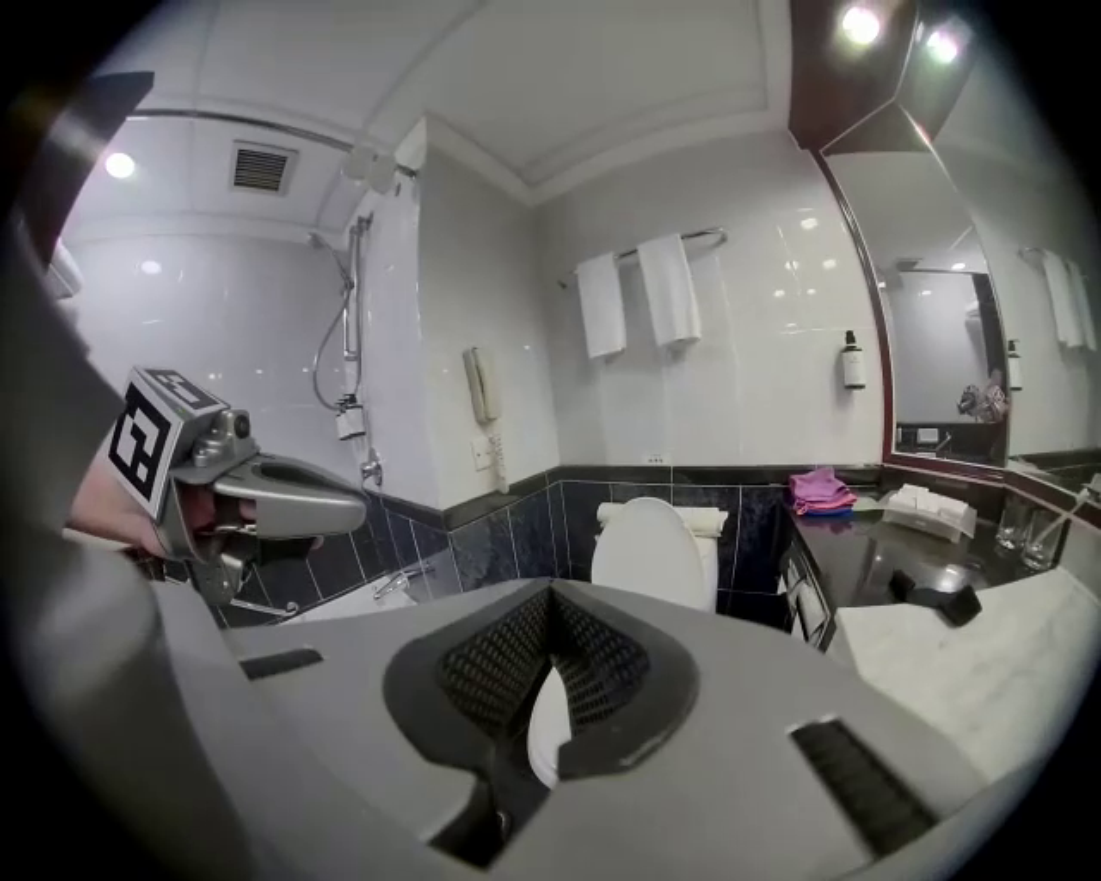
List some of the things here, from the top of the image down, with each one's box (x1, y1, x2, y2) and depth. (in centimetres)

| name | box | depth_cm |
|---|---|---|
| white towel | [638, 234, 702, 346] | 66.3 |
| white towel | [576, 253, 626, 358] | 78.4 |
| white wall telephone | [463, 348, 509, 492] | 68.6 |
| white toilet | [526, 497, 728, 788] | 71.6 |
| white towel | [597, 502, 729, 539] | 73.0 |
| white bathtub | [280, 575, 415, 626] | 93.4 |

